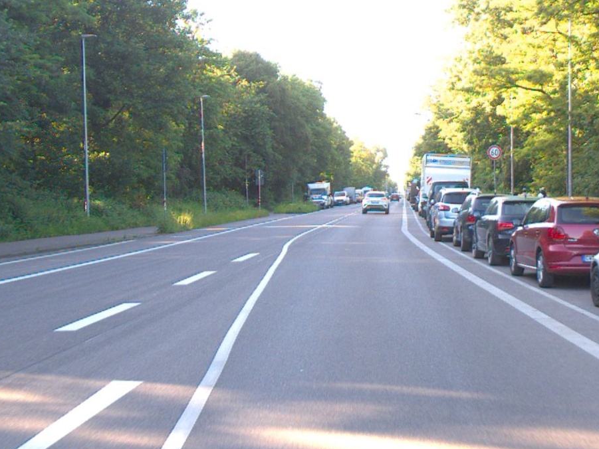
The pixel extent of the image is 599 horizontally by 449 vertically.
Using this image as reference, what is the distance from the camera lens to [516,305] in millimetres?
14409

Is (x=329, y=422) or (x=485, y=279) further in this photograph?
(x=485, y=279)

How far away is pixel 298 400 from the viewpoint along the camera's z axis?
8.03m

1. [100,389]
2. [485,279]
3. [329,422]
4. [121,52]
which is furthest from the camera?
[121,52]

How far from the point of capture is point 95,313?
1379 cm

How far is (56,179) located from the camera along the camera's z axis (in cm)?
5173

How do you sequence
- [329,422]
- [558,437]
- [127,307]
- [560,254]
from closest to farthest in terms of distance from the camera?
[558,437] → [329,422] → [127,307] → [560,254]

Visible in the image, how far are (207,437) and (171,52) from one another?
54594mm

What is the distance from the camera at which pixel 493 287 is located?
1718 cm

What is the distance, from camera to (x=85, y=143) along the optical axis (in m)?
57.9

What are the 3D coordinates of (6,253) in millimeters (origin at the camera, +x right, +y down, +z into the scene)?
(-8328, 771, 31201)

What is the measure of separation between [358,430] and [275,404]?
1035mm

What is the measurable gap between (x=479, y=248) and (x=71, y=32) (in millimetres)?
38233

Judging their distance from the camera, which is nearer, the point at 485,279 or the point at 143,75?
the point at 485,279

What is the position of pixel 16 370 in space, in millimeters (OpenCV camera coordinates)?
(-2384, 1180, 9282)

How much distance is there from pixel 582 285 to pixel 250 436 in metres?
11.7

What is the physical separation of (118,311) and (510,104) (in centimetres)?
5638

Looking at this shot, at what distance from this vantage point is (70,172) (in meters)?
57.0

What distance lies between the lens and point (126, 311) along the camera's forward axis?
14051 mm

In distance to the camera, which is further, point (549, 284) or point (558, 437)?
point (549, 284)

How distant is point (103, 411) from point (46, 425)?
1.87 feet

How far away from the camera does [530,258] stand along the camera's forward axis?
18.7 meters

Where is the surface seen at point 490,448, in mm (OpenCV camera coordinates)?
(1144, 1281, 6408)
